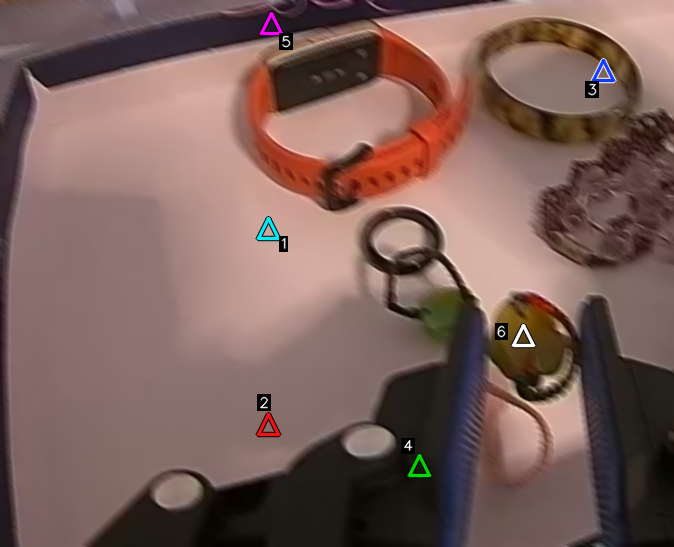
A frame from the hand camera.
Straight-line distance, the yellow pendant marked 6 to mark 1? It comes to 3.7 inches.
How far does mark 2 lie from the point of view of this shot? Maybe 6.2 inches.
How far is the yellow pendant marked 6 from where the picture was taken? It's 4.8 inches away.
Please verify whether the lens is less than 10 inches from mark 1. Yep.
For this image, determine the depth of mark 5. Approximately 8.3 inches.
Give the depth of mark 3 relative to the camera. Roughly 8.6 inches.
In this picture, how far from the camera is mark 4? Close to 3.3 inches.
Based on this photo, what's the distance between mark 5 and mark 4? Somewhere around 6.8 inches.
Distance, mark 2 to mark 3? They're about 7.0 inches apart.
